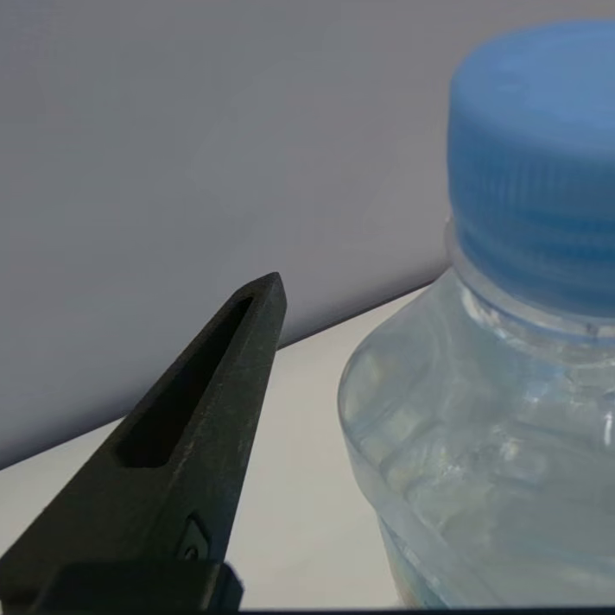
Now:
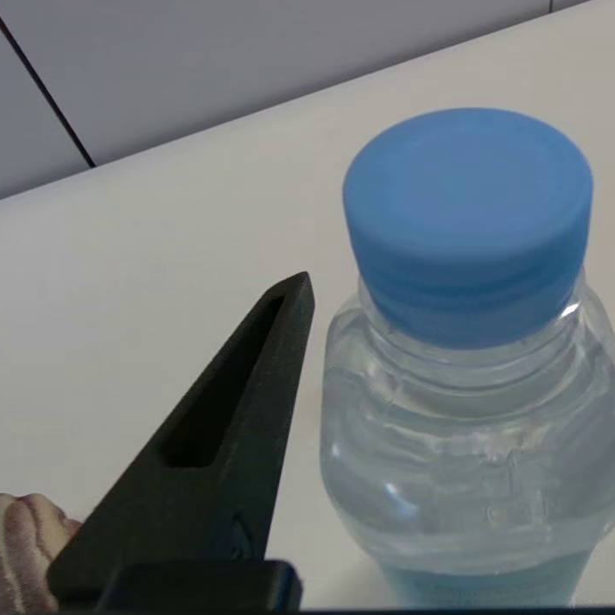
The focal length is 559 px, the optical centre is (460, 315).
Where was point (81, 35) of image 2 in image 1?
out of view
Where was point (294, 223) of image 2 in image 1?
out of view
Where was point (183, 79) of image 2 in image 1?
[140, 328]
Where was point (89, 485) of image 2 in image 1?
out of view
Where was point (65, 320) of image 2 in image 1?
out of view
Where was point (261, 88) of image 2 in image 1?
hidden
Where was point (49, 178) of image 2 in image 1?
out of view
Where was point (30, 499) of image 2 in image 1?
out of view
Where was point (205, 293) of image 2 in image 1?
out of view
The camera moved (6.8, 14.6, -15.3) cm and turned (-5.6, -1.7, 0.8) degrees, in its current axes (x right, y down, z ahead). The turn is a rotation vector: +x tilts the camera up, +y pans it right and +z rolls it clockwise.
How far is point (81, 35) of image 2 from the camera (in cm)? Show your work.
Same point in image 1: out of view, so can't triangulate
Depth by eye ≈ 33.2 cm
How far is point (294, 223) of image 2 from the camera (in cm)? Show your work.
Same point in image 1: out of view, so can't triangulate
Depth by eye ≈ 33.3 cm
